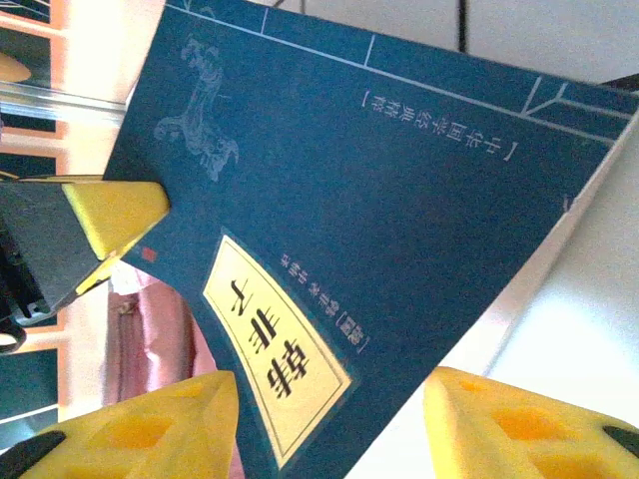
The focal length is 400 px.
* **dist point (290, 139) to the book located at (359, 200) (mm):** 38
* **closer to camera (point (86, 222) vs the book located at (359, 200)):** book located at (359, 200)
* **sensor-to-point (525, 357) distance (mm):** 113
